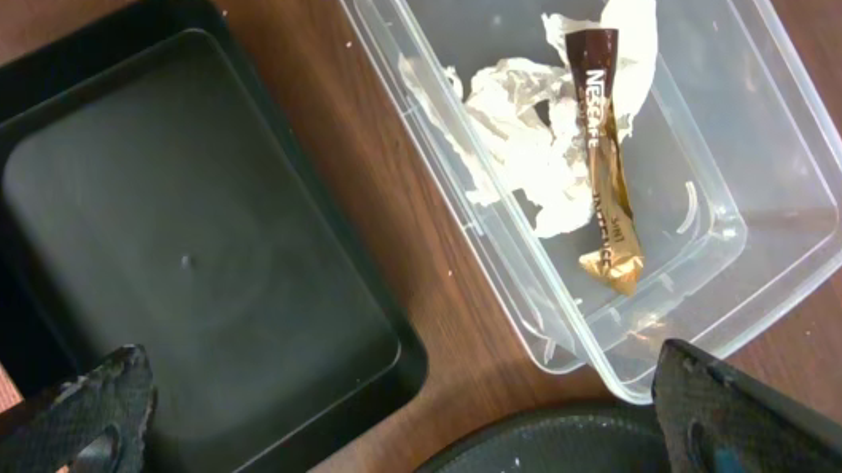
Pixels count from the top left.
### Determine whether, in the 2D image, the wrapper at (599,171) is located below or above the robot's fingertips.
The wrapper at (599,171) appears above the robot's fingertips in the 2D image.

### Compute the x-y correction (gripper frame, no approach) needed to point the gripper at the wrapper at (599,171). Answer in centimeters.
Move 12 cm to the right and 6 cm down.

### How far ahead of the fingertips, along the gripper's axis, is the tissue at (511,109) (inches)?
Estimated 10 in.

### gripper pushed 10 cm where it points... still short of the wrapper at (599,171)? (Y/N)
Y

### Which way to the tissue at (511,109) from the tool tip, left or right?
Right, as far as I can tell.

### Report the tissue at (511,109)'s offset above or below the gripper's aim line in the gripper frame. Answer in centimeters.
The gripper's vertical error to the tissue at (511,109), expressed in its own frame, is 3 cm down.

